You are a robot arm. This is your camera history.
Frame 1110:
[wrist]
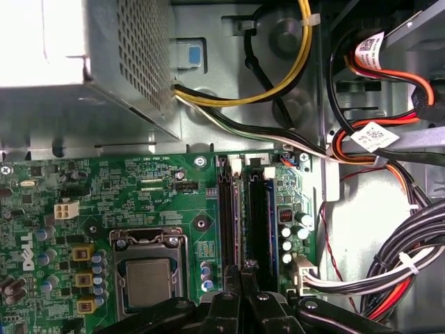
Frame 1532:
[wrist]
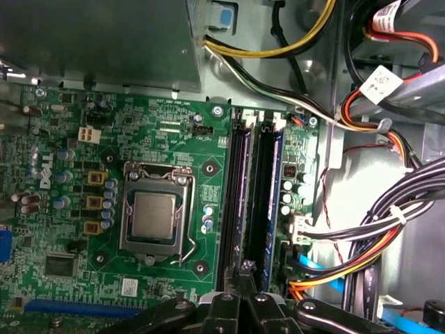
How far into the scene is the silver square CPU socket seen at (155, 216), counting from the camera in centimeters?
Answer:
About 20.1 centimetres.
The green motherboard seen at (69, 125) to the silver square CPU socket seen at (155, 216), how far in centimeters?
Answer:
About 9.4 centimetres.
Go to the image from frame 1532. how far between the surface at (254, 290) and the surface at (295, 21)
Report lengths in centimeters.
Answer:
About 20.5 centimetres.
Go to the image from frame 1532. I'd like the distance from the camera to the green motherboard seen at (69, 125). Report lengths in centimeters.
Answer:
About 20.4 centimetres.
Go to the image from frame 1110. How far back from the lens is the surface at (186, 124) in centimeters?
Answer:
About 20.1 centimetres.
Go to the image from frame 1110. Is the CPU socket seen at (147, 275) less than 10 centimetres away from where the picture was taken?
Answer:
No.
